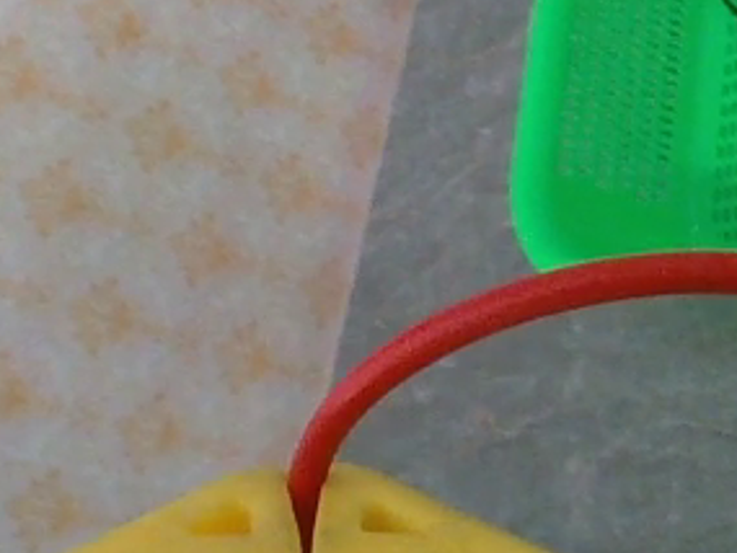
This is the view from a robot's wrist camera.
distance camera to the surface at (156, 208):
30 inches
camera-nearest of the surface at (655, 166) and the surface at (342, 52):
the surface at (655, 166)
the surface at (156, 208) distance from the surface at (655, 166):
16 inches
